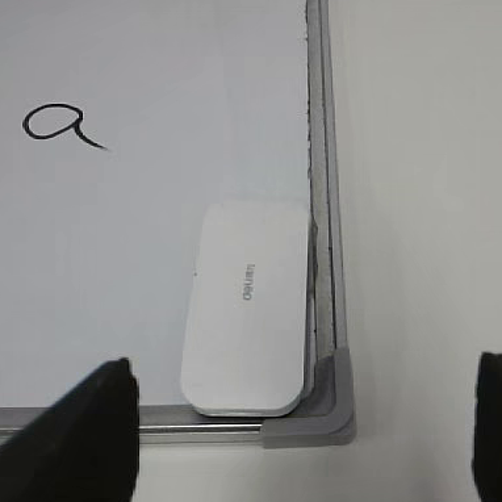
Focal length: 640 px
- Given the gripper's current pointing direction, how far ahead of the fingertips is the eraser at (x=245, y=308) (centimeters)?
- 19.9 centimeters
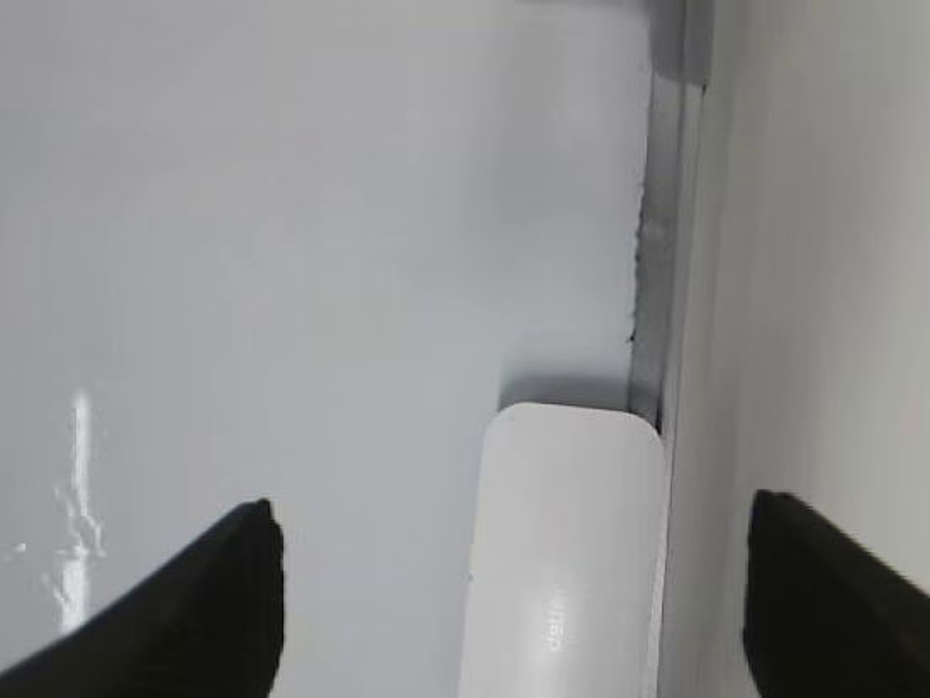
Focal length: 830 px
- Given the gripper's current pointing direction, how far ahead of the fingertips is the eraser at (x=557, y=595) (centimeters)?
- 14.4 centimeters
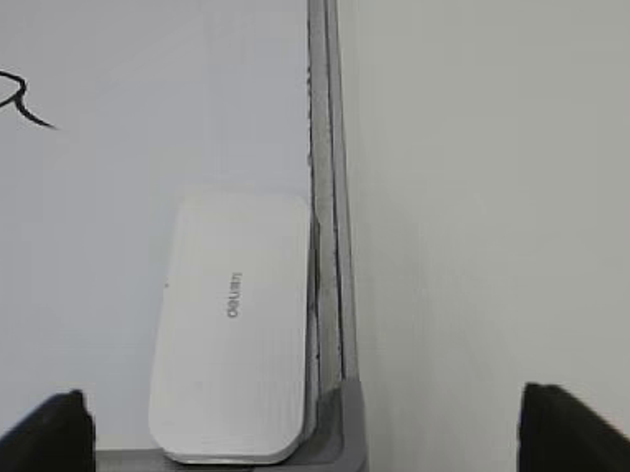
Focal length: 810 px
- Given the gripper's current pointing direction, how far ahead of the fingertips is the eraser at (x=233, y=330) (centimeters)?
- 19.7 centimeters
